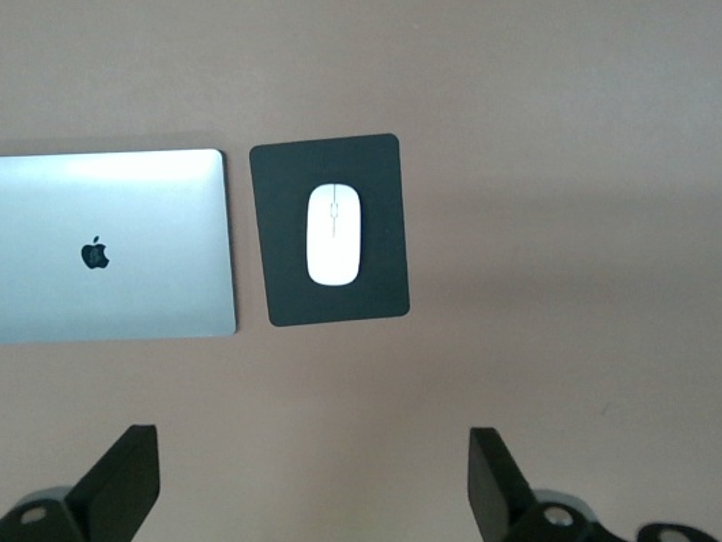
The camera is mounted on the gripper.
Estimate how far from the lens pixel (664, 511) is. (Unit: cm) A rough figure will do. Roughly 70 cm from the viewpoint.
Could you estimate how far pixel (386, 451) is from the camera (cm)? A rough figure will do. Around 66 cm.
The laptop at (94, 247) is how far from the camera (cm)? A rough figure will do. I'd estimate 58 cm.
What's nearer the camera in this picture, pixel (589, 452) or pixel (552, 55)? That would be pixel (552, 55).
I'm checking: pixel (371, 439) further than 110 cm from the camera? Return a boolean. false
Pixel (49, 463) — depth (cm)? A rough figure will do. The camera is 64 cm from pixel (49, 463).
